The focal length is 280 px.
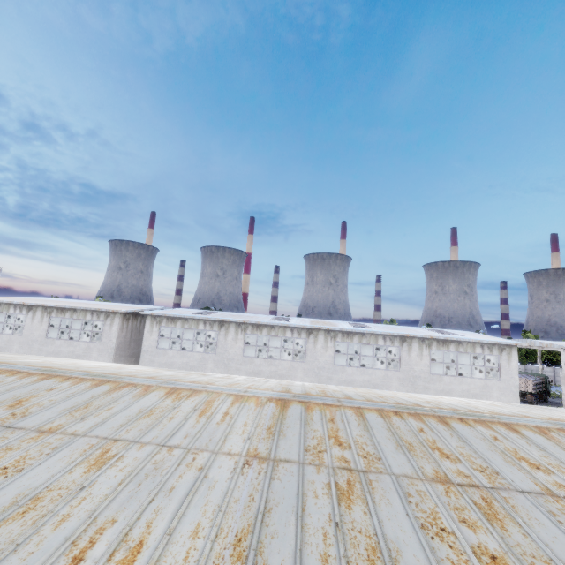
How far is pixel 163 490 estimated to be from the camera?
4.48m

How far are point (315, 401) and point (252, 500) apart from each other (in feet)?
14.8

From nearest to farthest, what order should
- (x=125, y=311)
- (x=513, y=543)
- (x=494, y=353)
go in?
1. (x=513, y=543)
2. (x=494, y=353)
3. (x=125, y=311)

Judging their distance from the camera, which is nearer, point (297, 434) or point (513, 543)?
point (513, 543)

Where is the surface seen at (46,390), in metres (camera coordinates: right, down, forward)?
(-6.68, 3.06, 8.00)

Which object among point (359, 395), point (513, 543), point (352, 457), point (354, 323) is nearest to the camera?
point (513, 543)

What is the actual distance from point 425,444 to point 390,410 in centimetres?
187

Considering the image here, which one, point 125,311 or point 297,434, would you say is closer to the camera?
point 297,434

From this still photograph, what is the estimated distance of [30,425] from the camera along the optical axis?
612 centimetres

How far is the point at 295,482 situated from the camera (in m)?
4.90

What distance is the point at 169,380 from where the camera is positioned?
33.0 feet

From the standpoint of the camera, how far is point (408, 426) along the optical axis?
7367mm

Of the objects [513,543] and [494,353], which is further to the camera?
[494,353]

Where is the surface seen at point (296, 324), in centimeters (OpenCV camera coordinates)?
(121, 371, 2498)

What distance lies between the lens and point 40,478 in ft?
15.0

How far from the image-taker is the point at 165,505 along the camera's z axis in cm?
419

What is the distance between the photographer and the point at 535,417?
9.23 metres

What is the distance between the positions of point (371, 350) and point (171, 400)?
36076 mm

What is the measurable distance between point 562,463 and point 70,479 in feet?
31.7

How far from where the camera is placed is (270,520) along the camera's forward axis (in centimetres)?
405

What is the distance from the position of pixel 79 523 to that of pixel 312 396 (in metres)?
6.56

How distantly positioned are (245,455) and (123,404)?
12.9ft

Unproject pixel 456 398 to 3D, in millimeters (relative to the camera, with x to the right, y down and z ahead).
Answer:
(8626, 5743, 13977)
